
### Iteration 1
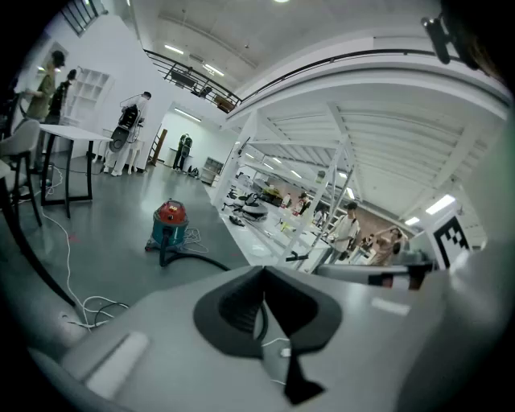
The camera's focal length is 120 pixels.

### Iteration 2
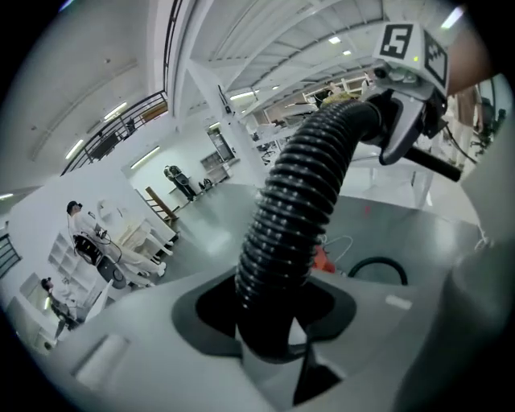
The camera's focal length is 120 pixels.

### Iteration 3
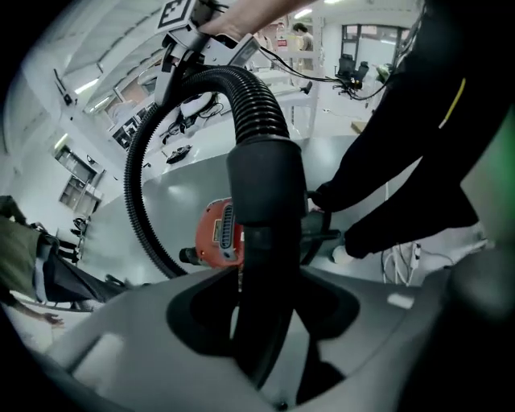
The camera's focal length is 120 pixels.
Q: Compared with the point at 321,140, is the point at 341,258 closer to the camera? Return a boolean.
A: true
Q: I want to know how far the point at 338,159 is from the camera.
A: about 0.88m
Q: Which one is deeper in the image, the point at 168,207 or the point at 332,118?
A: the point at 332,118
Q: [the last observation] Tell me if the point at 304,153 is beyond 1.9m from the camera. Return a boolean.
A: false
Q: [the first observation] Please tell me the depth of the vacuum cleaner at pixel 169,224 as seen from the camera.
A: about 0.84m
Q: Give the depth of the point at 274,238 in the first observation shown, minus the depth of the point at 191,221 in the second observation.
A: -0.96m
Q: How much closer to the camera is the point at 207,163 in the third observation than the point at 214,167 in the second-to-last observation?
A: 3.65m
